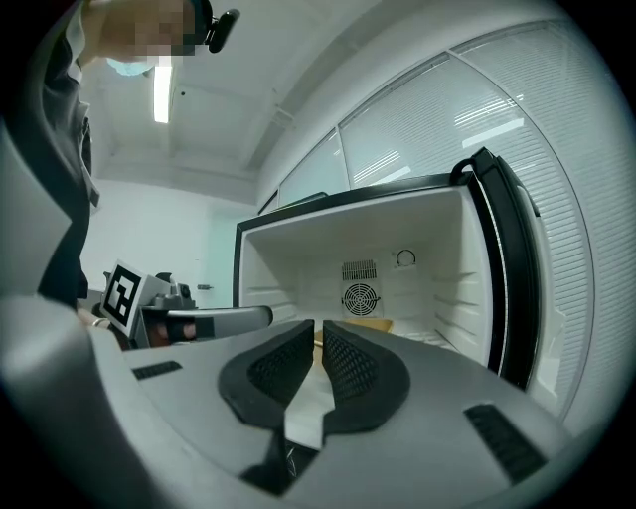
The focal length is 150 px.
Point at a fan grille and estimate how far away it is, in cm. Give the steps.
Position in the image: (361, 299)
Endpoints: (345, 292), (374, 307)
Span in pixels = sqrt((374 - 345)^2 + (307 - 292)^2) = 33 px
True span ≈ 8.2 cm
Depth = focal length * true span / span in pixels = 150 * 8.2 / 33 = 37.3 cm
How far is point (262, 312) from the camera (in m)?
0.131
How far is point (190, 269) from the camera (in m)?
1.768
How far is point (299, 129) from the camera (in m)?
1.662
